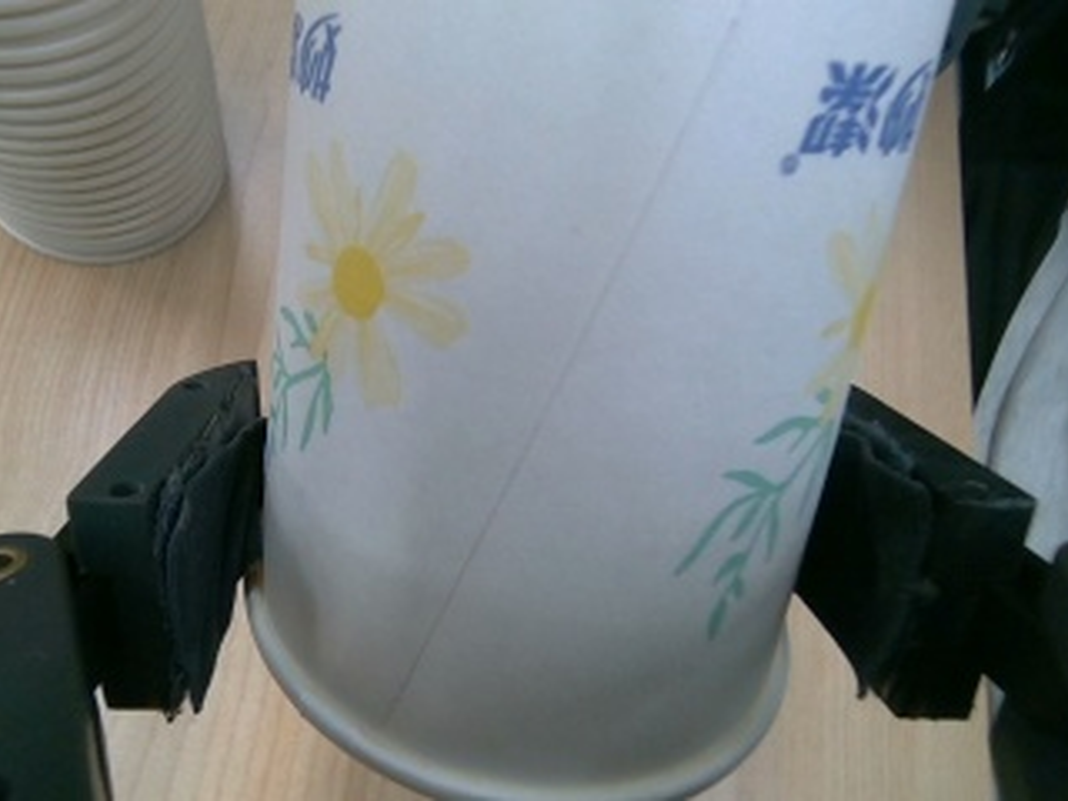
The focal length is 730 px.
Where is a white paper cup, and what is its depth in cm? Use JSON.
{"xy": [595, 181], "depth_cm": 5.4}
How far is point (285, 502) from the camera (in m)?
0.079
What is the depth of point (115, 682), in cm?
7.4
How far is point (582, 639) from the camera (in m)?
0.067
